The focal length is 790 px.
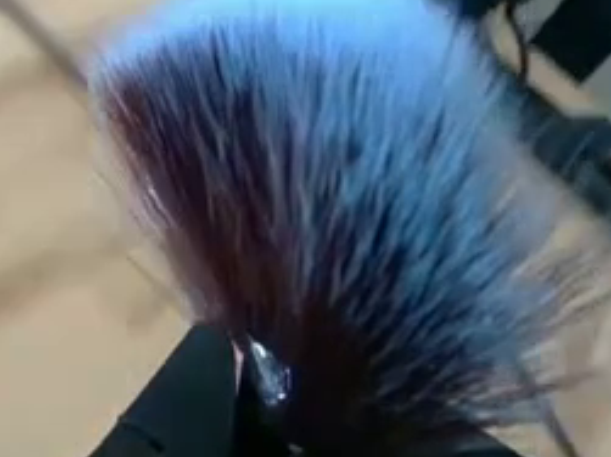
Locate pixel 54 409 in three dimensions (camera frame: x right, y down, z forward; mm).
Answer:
(-118, 85, 359)

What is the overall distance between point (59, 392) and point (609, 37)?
2.800 ft

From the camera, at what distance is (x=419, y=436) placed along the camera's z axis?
7.6cm

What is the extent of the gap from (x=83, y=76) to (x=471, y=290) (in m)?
0.462

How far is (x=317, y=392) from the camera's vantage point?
84 mm

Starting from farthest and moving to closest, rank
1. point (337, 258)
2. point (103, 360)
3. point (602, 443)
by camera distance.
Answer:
1. point (602, 443)
2. point (103, 360)
3. point (337, 258)

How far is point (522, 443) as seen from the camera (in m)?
0.503

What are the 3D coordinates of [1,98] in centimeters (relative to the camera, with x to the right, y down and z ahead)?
(-18.4, -7.9, 45.7)

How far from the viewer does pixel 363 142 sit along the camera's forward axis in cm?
8.4

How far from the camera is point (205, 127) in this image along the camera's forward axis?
0.274 feet

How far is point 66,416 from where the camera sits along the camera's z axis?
0.360 metres

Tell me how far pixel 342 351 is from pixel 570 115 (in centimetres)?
68.3

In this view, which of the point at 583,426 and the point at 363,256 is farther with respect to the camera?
the point at 583,426

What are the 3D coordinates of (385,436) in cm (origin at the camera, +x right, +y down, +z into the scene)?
(0.7, 2.0, 7.8)

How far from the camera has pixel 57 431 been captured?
0.354 meters

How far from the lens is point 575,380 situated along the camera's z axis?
1.862 ft

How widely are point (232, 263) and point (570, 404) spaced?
513 mm

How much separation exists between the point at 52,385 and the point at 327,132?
1.050ft

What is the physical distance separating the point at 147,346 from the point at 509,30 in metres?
0.552

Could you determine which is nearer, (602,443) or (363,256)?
(363,256)

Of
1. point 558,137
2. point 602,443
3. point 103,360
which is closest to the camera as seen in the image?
point 103,360

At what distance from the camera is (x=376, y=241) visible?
0.082m

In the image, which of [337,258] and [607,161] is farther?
[607,161]
